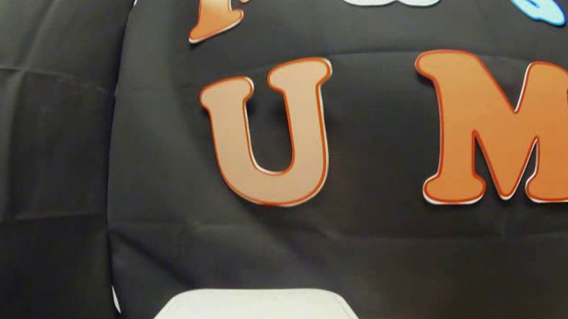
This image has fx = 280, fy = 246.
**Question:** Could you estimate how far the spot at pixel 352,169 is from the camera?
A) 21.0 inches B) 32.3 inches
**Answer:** A)

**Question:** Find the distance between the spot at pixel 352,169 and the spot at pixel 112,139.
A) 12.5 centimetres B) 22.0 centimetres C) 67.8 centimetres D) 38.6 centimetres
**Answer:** C)

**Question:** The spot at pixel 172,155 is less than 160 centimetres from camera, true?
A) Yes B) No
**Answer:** A)

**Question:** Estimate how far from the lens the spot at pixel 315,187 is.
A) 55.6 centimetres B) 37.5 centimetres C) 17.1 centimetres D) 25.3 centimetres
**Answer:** A)

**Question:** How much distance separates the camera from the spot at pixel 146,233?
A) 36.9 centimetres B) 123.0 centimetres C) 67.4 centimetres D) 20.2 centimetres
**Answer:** C)

